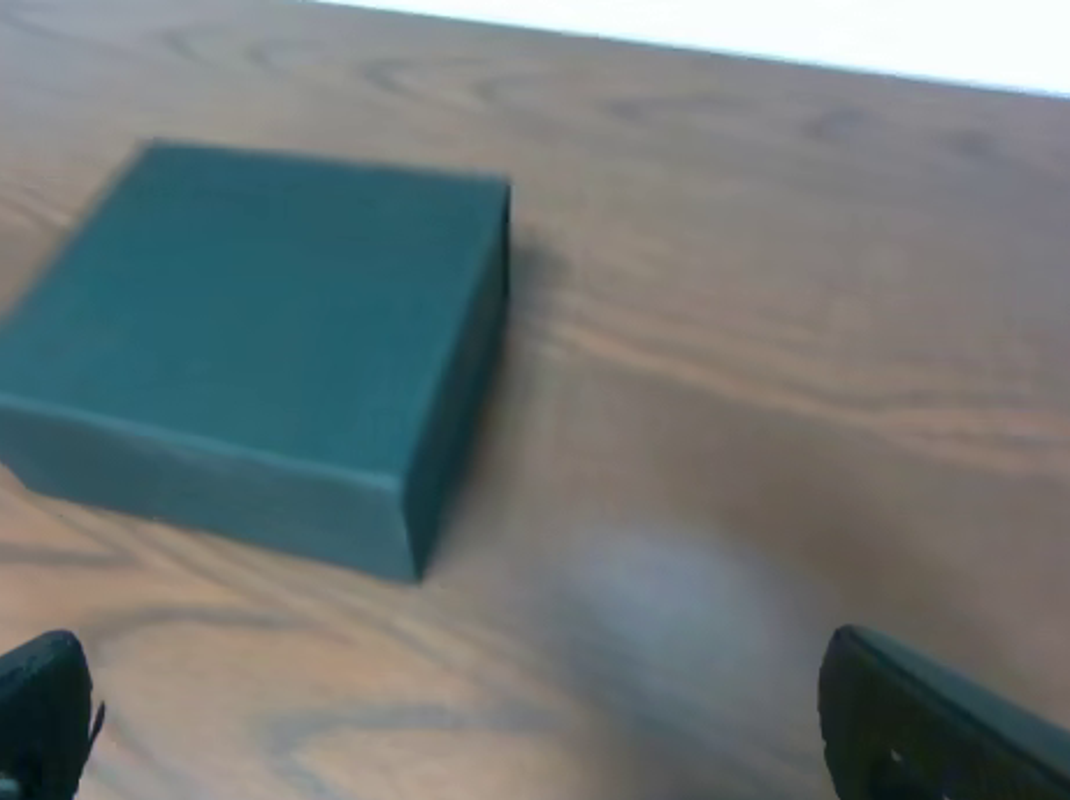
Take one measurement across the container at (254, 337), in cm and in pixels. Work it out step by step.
Real size ≈ 19.0 cm
Edge pixels: (183, 525), (276, 154)
Size in pixels = sqrt((276 - 183)^2 + (525 - 154)^2) = 382 px
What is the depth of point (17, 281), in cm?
46.7
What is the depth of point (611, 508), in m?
0.346
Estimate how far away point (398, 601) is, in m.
0.325
